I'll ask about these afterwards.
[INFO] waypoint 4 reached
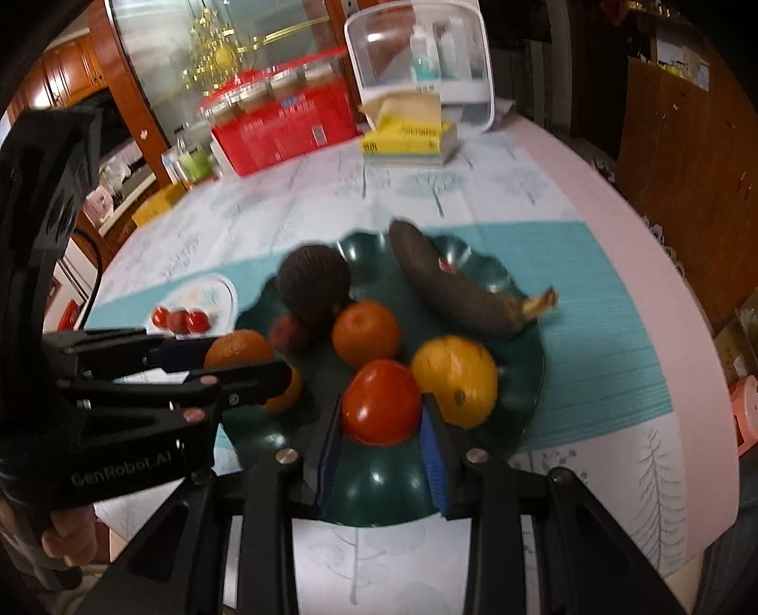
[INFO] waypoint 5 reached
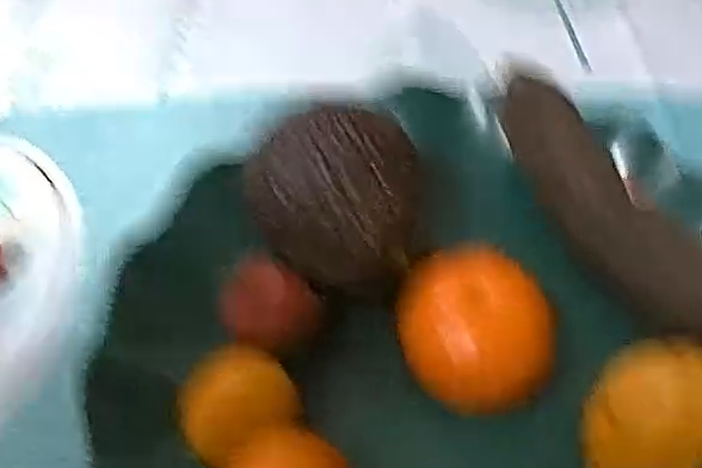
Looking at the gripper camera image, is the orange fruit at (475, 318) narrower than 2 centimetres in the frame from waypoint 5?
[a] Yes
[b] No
[b] No
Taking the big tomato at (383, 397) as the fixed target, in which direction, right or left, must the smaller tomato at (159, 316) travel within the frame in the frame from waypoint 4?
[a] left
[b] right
[b] right
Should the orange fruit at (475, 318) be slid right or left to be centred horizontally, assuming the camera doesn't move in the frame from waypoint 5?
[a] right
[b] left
[b] left
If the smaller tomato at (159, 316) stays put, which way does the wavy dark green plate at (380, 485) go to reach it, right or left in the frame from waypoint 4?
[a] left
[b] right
[a] left
